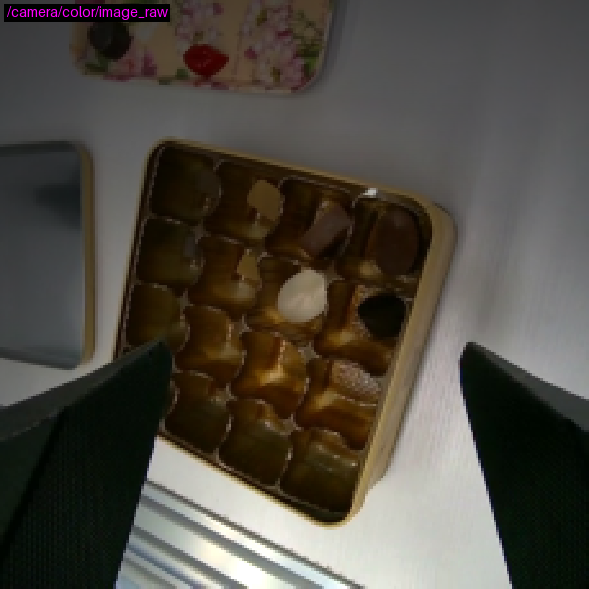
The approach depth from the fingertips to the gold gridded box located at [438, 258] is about 7.8 centimeters.
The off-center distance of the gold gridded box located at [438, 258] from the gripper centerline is 5.7 centimeters to the right.
